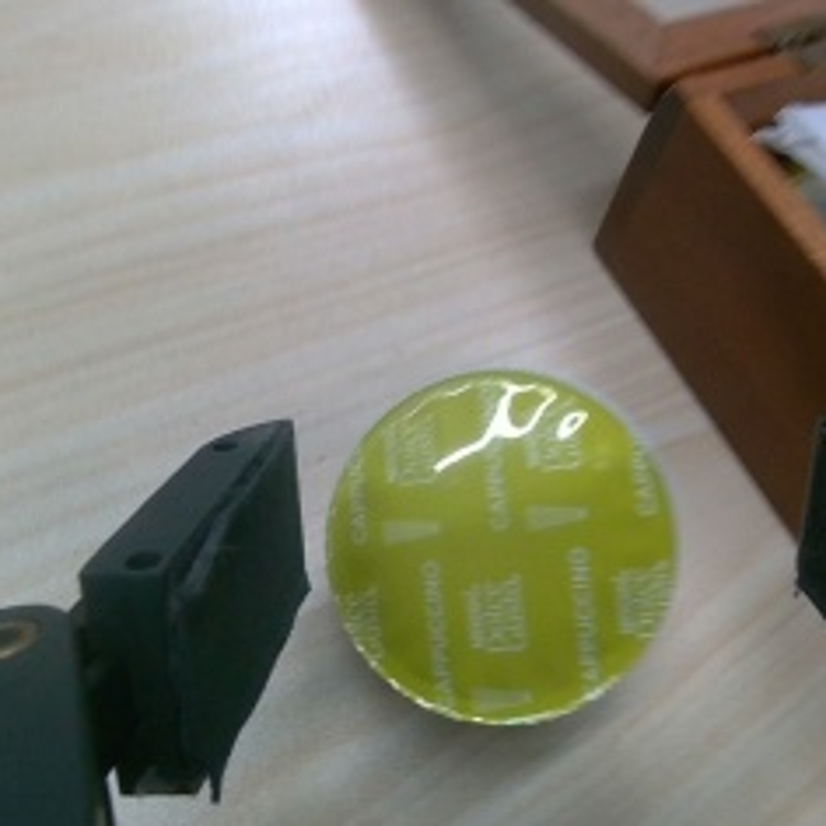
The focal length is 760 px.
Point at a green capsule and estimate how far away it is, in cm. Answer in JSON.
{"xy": [502, 540], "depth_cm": 10.8}
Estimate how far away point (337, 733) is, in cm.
13.2
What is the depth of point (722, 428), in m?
0.169
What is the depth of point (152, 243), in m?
0.167
